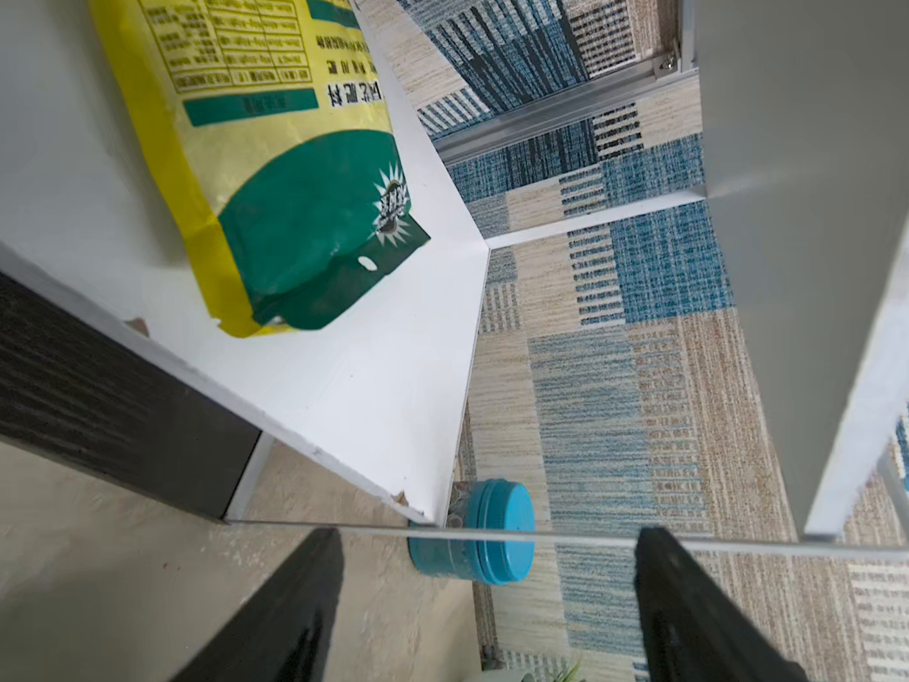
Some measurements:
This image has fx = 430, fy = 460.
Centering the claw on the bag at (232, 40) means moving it 72 millimetres left and 94 millimetres up.
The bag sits 119 millimetres from the camera.
